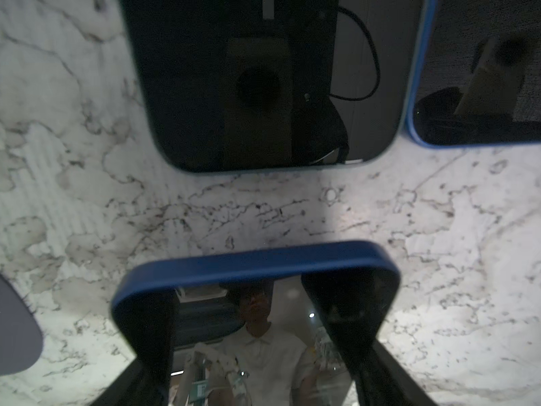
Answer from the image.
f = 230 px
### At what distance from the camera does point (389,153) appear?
about 7.6 centimeters

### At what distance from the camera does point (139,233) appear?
about 8.2 centimeters

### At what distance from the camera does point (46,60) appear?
about 6.0 centimeters

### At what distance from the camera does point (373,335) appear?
about 6.6 centimeters

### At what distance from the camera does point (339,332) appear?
about 7.3 centimeters

